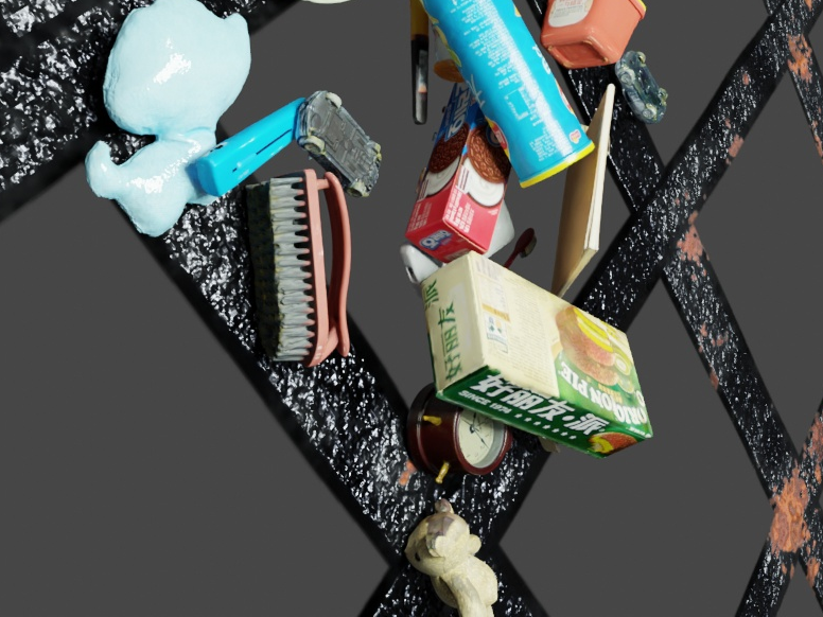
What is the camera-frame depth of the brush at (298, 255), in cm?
72.9
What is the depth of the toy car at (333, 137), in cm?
77.7
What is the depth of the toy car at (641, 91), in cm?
111.7
